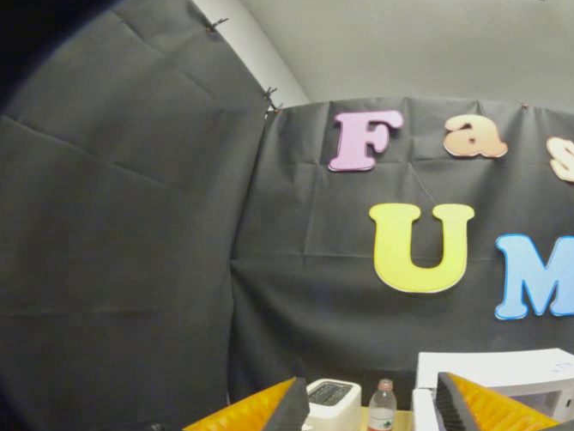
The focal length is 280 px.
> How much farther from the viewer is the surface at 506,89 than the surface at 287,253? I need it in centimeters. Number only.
71.0
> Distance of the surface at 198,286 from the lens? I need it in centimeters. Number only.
84.1
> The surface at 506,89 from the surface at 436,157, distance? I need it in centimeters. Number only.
186.6
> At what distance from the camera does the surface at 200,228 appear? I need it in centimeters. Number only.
89.8
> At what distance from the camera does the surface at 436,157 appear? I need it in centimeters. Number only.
91.5
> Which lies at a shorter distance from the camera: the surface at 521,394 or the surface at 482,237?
surface at 521,394
